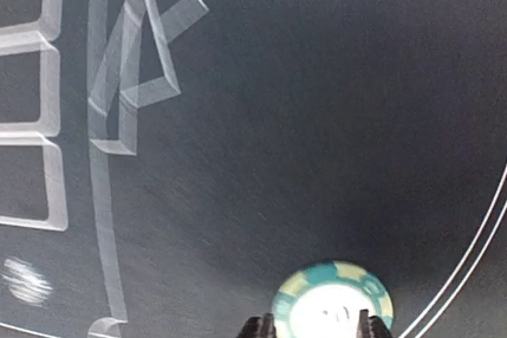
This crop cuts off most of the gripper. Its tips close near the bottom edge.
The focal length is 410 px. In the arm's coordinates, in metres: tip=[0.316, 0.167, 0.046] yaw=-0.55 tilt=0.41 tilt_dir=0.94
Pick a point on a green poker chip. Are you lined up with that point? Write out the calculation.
Green poker chip: at (317, 305)
Going straight down, the gripper lands at: (311, 284)
Offset right in the picture ~ 0.001 m
Offset up in the picture ~ -0.008 m
Picture right, in the arm's axes = (cos(yaw), sin(yaw)) = (cos(-0.55), sin(-0.55)) = (0.853, -0.523)
Picture up, in the arm's axes = (-sin(yaw), cos(yaw)) = (0.523, 0.853)
Move = offset right * picture right + offset up * picture up = 0.001 * (0.853, -0.523) + (-0.008) * (0.523, 0.853) = (-0.003, -0.007) m
Goal = tip + move = (0.316, 0.167) + (-0.003, -0.007) = (0.313, 0.160) m
Distance to move = sqrt((-0.003)**2 + (-0.007)**2) = 0.008 m
Lined up (within 0.02 m)? 0.008 < 0.02, so yes
